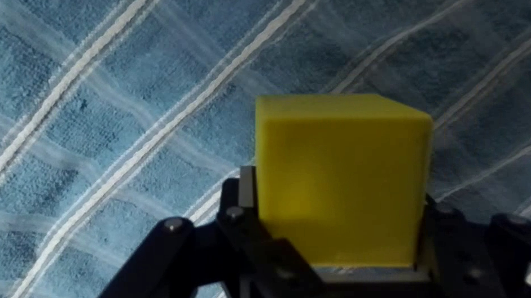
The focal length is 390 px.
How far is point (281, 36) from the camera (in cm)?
19.7
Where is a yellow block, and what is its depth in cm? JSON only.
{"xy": [344, 144], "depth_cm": 11.7}
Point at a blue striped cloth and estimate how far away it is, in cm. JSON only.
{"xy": [136, 33], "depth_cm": 19.6}
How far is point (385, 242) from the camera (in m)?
0.125
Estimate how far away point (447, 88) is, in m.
0.219
